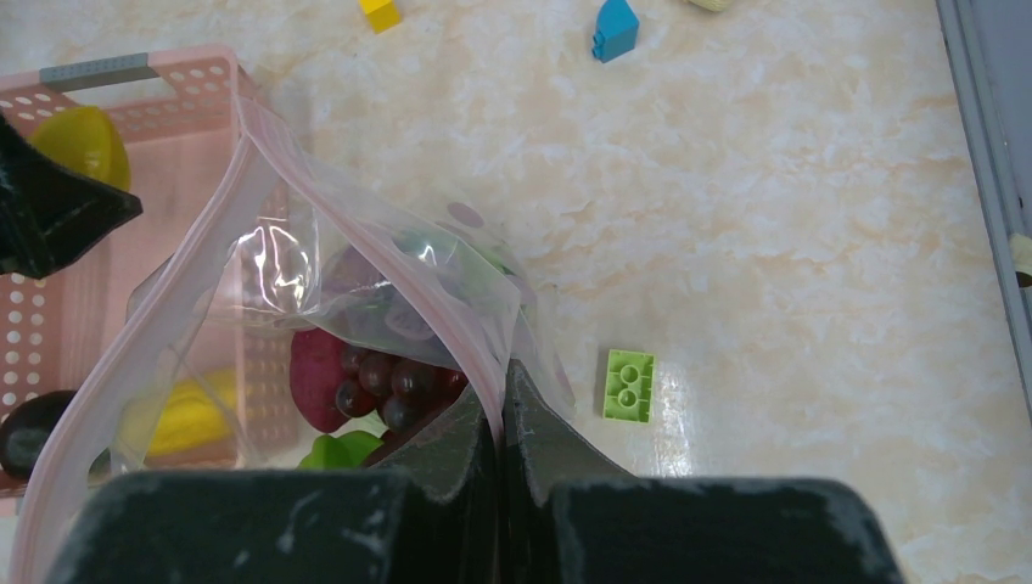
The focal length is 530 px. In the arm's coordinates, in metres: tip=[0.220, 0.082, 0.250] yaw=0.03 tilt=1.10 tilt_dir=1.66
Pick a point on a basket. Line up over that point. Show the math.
Basket: at (62, 310)
Where the gripper would land: (540, 399)
Error right in the image: about -0.383 m
Error up in the image: about 0.067 m
Image right, in the arm's axes = (cos(yaw), sin(yaw)) = (cos(0.03), sin(0.03)) = (1.000, 0.030)
Image up, in the arm's axes = (-sin(yaw), cos(yaw)) = (-0.030, 1.000)
Move = error right * image right + error up * image up = -0.383 * (1.000, 0.030) + 0.067 * (-0.030, 1.000) = (-0.385, 0.056) m
Target = tip + move = (0.220, 0.082) + (-0.385, 0.056) = (-0.165, 0.138) m
Length of the move = sqrt((-0.385)^2 + 0.056^2) = 0.389 m
Lined up to begin with (within 0.02 m)? 0.389 >= 0.02, so no
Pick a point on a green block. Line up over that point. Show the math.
Green block: at (632, 365)
Where the gripper would land: (540, 399)
Error right in the image: about 0.063 m
Error up in the image: about 0.022 m
Image right, in the arm's axes = (cos(yaw), sin(yaw)) = (cos(0.03), sin(0.03)) = (1.000, 0.030)
Image up, in the arm's axes = (-sin(yaw), cos(yaw)) = (-0.030, 1.000)
Move = error right * image right + error up * image up = 0.063 * (1.000, 0.030) + 0.022 * (-0.030, 1.000) = (0.062, 0.024) m
Target = tip + move = (0.220, 0.082) + (0.062, 0.024) = (0.282, 0.106) m
Length of the move = sqrt(0.062^2 + 0.024^2) = 0.066 m
Lined up to begin with (within 0.02 m)? 0.066 >= 0.02, so no
